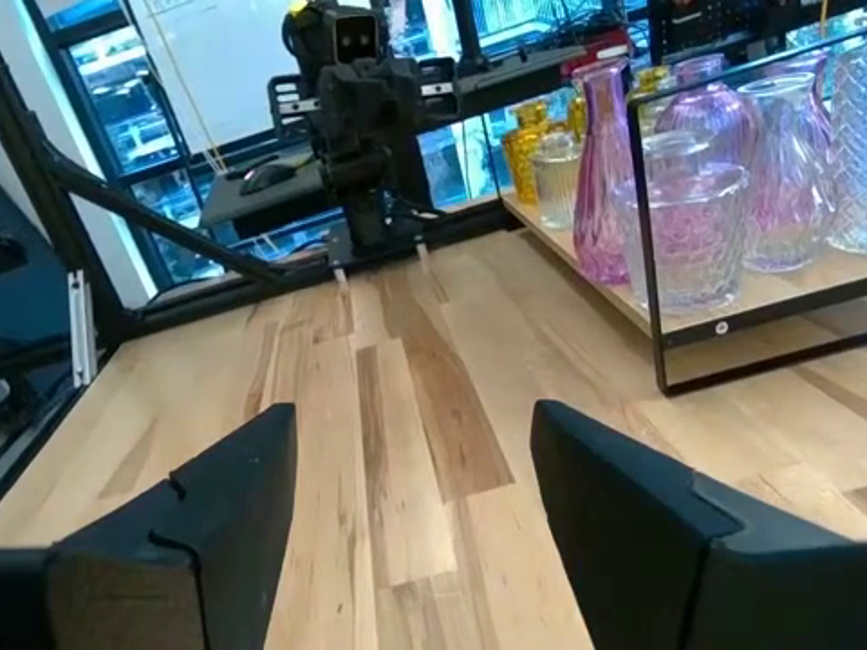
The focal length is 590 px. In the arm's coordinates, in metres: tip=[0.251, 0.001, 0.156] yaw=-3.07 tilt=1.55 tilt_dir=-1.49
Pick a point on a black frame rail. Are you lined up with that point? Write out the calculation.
Black frame rail: at (810, 304)
Going straight down, the gripper lands: below the image
Gap right in the image: about 0.223 m
Gap up in the image: about 0.225 m
Image right, in the arm's axes = (cos(yaw), sin(yaw)) = (cos(-3.07), sin(-3.07)) = (-0.997, -0.072)
Image up, in the arm's axes = (-sin(yaw), cos(yaw)) = (0.072, -0.997)
Move = gap right * image right + gap up * image up = 0.223 * (-0.997, -0.072) + 0.225 * (0.072, -0.997) = (-0.206, -0.240) m
New position = tip + move = (0.251, 0.001) + (-0.206, -0.240) = (0.045, -0.239) m
Distance to move = sqrt((-0.206)^2 + (-0.240)^2) = 0.316 m
Lined up (within 0.02 m)? 0.316 >= 0.02, so no
